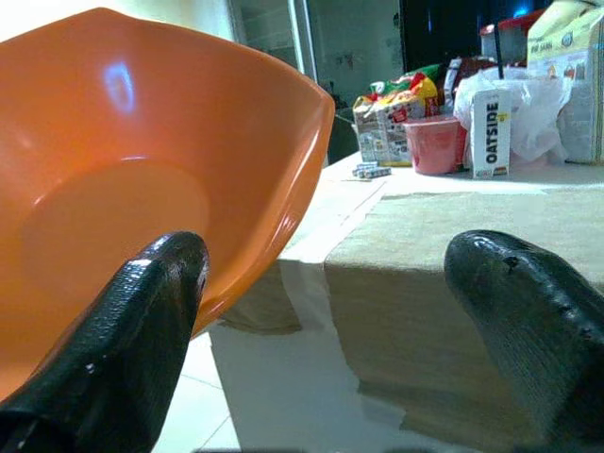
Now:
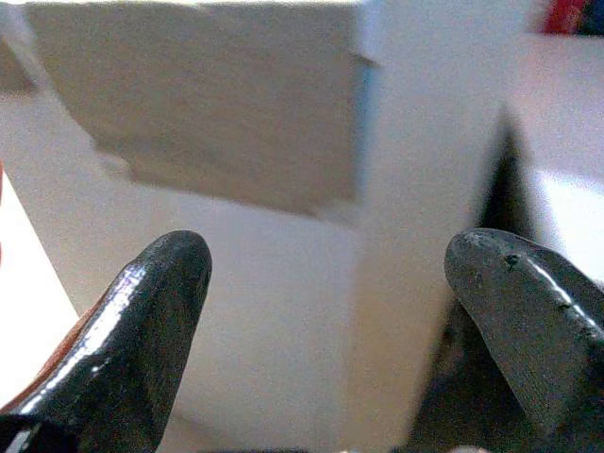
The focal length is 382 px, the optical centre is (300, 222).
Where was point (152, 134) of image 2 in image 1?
[451, 388]
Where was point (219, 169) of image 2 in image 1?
hidden
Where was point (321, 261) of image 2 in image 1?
out of view
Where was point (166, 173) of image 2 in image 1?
[459, 426]
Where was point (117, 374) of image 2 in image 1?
on the gripper
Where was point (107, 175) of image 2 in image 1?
[364, 415]
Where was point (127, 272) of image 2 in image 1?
on the gripper
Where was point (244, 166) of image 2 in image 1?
out of view
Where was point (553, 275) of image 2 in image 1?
on the gripper
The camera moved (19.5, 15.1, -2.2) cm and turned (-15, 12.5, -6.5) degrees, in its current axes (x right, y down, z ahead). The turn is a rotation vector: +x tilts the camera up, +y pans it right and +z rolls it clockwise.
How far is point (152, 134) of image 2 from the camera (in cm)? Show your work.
Match in image 1: (451, 388)
Lens distortion: small
Without the rotation = (451, 388) rotated by (15, -12.5, 6.5) degrees = (342, 283)
Shift in x = 342 - 152 = 190 px
Pixels from centre = 342 - 300 = 42 px
Depth = (focal length * move right - pixels from centre * move ahead) / shift = (382 * 19.5 - 42 * (-2.2)) / 190 = (7449 - (-92.4)) / 190 = 7541.4 / 190 = 39.7 cm
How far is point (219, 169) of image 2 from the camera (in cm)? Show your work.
Match in image 1: hidden, so can't triangulate
Depth ~ 38.9 cm
